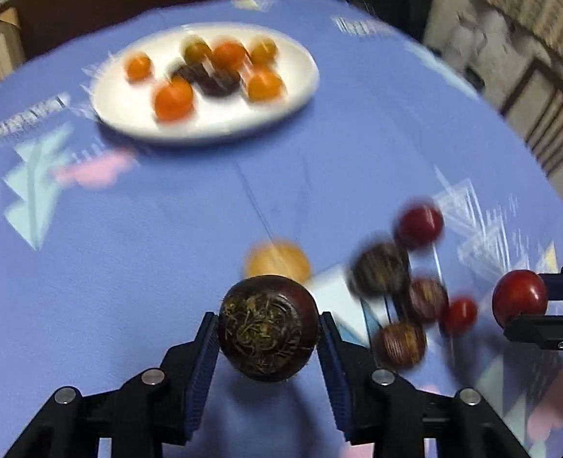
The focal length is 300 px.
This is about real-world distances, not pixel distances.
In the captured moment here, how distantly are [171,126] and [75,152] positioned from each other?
11.0 cm

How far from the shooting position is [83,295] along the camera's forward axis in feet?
0.605

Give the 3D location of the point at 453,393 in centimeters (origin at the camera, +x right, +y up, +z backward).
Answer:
(13.2, -12.1, -17.4)

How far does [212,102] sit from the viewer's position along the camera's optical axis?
0.294 m

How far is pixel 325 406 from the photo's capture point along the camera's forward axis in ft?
0.550

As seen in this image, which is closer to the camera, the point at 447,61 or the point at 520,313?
the point at 520,313

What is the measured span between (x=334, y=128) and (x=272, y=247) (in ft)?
0.560

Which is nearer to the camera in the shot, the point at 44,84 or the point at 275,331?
the point at 275,331

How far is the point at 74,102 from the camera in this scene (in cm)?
30.0

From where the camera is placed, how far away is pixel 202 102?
0.293 meters

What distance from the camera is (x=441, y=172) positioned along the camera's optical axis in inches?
11.22

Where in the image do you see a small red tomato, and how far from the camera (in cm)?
(459,315), 18.6 cm

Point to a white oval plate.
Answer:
(135, 119)

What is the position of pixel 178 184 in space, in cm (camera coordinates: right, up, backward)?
(-8.7, 3.9, -24.1)

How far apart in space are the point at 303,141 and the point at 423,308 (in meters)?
0.184

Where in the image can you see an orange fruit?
(277, 259)

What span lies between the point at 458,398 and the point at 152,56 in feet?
1.472

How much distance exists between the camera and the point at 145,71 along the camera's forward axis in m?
0.299

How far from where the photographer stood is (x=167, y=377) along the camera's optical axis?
72mm

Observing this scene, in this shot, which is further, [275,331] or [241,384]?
[241,384]

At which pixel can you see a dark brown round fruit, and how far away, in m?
(269, 326), 0.102 m

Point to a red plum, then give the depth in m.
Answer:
(419, 225), 0.214 m
